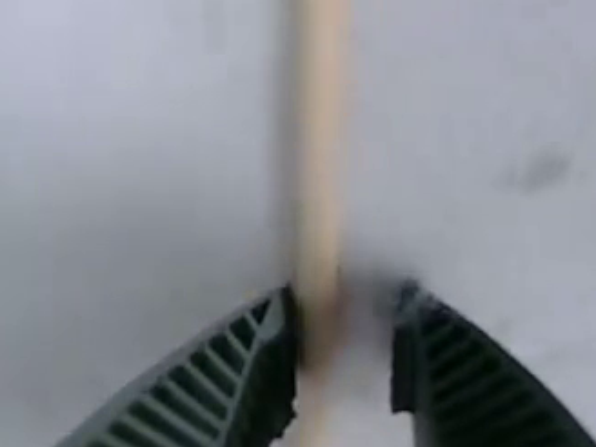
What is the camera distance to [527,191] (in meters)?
0.118

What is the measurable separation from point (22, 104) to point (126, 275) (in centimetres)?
2.9

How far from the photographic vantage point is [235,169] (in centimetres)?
11.9

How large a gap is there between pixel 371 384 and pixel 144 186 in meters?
0.048

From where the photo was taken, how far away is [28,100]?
11.6 cm

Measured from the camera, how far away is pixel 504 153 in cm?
11.6

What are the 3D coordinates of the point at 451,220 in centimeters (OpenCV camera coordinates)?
(2.3, 0.0, 12.1)

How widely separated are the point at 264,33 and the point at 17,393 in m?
0.070

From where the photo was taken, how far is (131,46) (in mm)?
112

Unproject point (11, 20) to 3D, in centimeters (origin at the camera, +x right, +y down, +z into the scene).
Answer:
(-3.8, -2.7, 11.1)

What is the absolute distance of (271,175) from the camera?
4.72 inches

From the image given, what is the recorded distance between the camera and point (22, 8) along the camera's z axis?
4.34 inches

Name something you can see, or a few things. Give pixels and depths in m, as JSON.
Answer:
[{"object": "single chopstick", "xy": [324, 28], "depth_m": 0.111}]

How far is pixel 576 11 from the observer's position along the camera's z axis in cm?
10.7

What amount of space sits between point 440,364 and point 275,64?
0.047m
